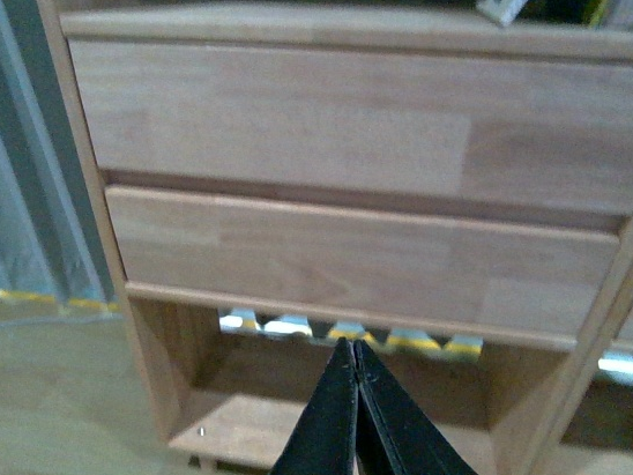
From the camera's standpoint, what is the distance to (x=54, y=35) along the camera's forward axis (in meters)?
0.43

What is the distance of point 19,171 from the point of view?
101.6 centimetres

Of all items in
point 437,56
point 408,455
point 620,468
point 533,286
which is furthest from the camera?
point 620,468

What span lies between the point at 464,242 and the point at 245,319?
0.67 metres

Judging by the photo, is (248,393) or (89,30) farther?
(248,393)

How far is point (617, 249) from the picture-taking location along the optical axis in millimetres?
454

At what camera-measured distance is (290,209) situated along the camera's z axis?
1.599 ft

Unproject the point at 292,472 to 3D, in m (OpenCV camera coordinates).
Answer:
(-0.003, 0.032, 0.062)

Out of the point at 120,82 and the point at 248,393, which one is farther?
the point at 248,393

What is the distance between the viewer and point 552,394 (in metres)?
0.57

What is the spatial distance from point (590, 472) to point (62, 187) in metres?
1.15

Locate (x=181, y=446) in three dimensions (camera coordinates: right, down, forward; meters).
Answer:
(-0.228, 0.355, 0.759)

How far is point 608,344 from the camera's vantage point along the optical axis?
51.4 cm

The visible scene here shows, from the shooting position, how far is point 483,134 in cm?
41.7

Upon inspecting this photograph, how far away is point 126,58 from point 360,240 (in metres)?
0.29

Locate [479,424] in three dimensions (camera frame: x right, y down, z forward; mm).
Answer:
(291, 333, 808)

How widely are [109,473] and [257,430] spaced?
0.968ft

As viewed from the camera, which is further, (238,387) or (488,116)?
(238,387)

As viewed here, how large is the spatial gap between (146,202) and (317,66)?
0.24m

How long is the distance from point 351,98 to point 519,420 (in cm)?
53.7

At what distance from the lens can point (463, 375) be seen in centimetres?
91.3

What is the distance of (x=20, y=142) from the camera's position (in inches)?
39.42

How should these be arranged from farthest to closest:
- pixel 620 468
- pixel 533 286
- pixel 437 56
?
pixel 620 468
pixel 533 286
pixel 437 56
